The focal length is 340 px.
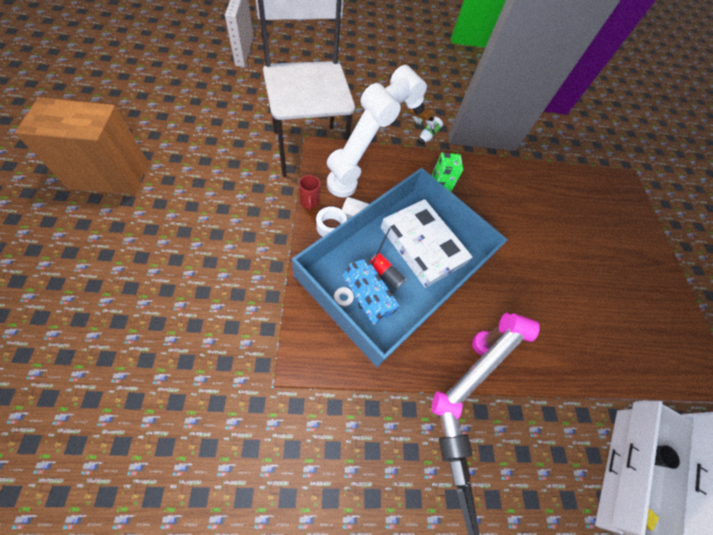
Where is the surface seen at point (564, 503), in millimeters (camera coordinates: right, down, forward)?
(908, 1029, 1496)

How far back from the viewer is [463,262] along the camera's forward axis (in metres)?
1.174

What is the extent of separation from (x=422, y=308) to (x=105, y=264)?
1.631 metres

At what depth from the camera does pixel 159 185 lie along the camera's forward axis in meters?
2.008

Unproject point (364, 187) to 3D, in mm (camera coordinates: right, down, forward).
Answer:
(30, -313, 1345)

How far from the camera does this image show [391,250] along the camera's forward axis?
4.022 feet

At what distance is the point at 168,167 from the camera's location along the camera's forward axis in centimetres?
207.3

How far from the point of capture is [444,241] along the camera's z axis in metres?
1.193

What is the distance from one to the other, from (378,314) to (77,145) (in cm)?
169.0

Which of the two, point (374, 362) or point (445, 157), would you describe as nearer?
point (374, 362)

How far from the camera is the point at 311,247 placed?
1060mm

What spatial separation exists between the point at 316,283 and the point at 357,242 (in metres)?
0.283

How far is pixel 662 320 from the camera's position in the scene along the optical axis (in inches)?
48.17

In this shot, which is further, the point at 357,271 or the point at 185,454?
the point at 185,454

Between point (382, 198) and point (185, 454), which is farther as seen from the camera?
point (185, 454)

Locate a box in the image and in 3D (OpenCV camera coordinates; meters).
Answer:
[425,242], at (0.238, -0.084, 1.181)

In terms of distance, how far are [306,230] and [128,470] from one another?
1206 millimetres

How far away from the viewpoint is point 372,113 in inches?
42.09
